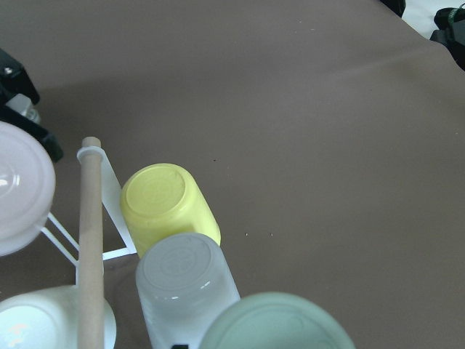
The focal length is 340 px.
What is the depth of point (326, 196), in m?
0.435
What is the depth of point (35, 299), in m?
0.195
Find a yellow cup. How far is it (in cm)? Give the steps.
Position in the image: (163, 203)
Edge pixels: (128, 226), (203, 198)
Size in pixels = sqrt((203 - 128)^2 + (226 - 198)^2) = 80 px
Real size ≈ 5.8 cm
Depth = focal length * real size / size in pixels = 340 * 5.8 / 80 = 24.6 cm
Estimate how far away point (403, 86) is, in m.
0.572
